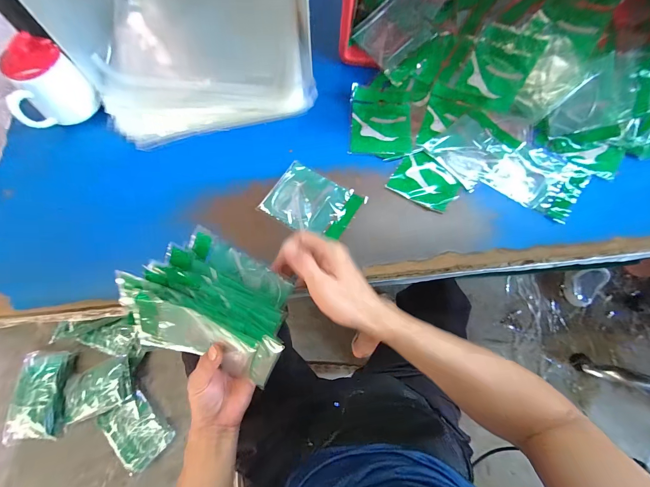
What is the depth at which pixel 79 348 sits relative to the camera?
1078 mm

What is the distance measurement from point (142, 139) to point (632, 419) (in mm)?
1671

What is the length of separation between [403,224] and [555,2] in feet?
1.449

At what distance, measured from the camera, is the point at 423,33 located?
52.8cm

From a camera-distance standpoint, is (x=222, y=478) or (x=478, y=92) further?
(x=478, y=92)

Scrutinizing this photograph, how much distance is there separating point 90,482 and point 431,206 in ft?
4.577

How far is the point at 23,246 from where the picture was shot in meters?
0.464

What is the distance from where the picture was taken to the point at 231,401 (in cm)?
36.5

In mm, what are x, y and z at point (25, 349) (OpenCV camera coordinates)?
(-1127, 400, 1086)

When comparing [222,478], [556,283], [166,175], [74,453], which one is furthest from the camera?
[556,283]

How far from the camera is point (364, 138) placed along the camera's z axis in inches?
19.52

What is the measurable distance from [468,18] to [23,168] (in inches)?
31.30

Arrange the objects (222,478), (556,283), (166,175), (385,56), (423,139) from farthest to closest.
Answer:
(556,283) → (166,175) → (385,56) → (423,139) → (222,478)

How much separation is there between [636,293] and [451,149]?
125.8 centimetres

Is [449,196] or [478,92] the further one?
[478,92]

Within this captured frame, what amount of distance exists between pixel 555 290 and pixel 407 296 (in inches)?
33.40

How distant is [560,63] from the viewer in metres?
0.482

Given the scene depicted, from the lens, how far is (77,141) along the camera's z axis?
1.676 feet

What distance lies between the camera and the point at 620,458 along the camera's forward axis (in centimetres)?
25.5

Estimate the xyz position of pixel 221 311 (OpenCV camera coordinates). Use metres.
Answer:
(-0.115, 0.076, 0.323)

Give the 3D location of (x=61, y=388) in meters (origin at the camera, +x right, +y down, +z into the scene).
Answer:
(-0.924, 0.509, 1.011)

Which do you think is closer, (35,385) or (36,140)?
(36,140)

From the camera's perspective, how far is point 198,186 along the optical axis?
64.2 centimetres
